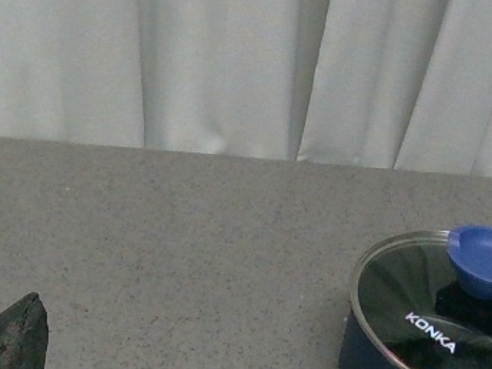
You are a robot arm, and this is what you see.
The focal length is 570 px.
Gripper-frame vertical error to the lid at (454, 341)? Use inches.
Move 7.2 in down.

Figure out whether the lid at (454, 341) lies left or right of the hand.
Should be right.

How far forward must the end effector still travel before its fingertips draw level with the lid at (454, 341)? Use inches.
About 7.4 in along the axis.

